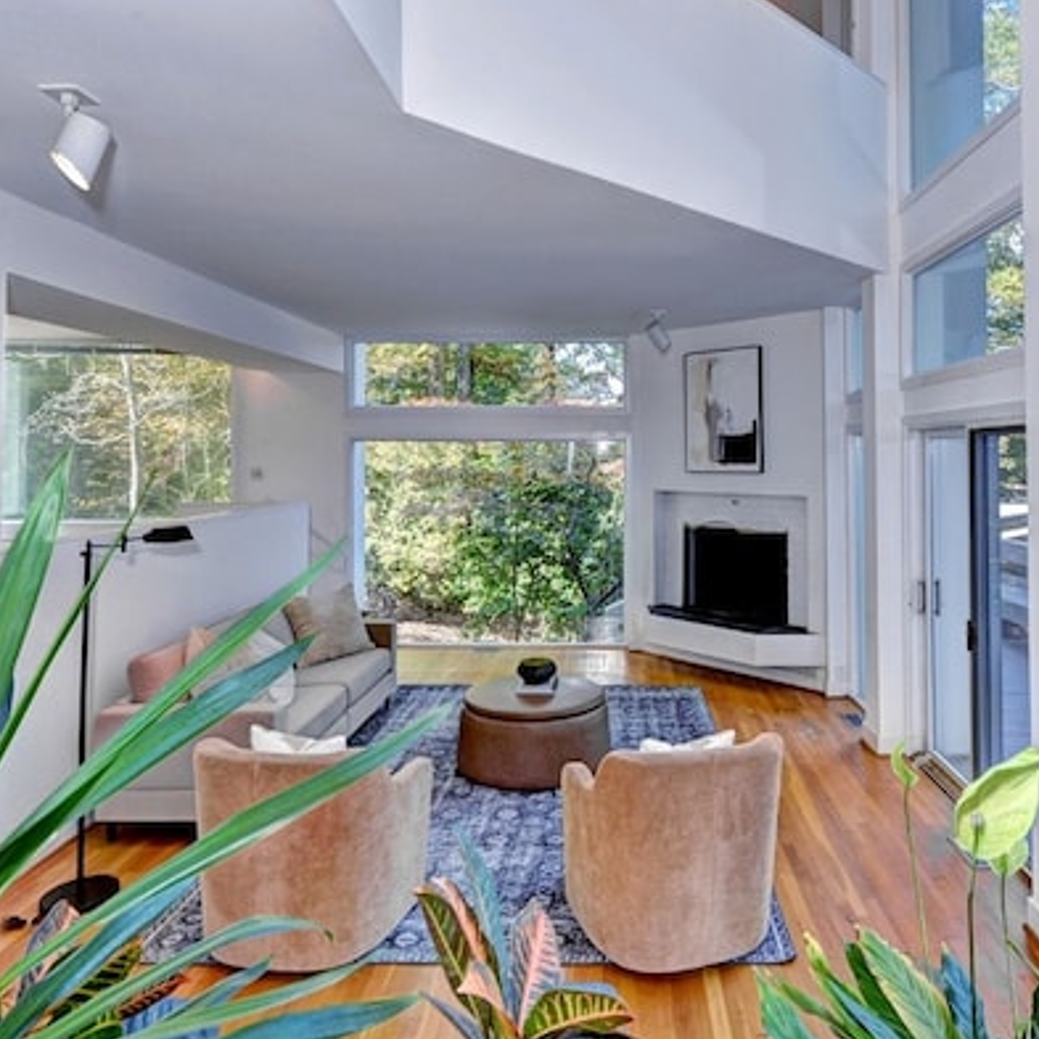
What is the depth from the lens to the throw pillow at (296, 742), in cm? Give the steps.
Edge pixels: (249, 737), (346, 748)
Physical span parallel to the image plane ≈ 34.2 cm
Apparent span = √((346 - 249)² + (748 - 737)²) = 98 px
Focal length ≈ 810 px
Distance = focal length × physical span / apparent span = 810 × 34.2 / 98 = 282.7 cm
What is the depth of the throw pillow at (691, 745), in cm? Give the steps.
Edge pixels: (637, 748), (735, 738)
Physical span parallel to the image plane ≈ 33.0 cm
Apparent span = √((735 - 637)² + (748 - 738)²) = 99 px
Distance = focal length × physical span / apparent span = 810 × 33.0 / 99 = 270.0 cm
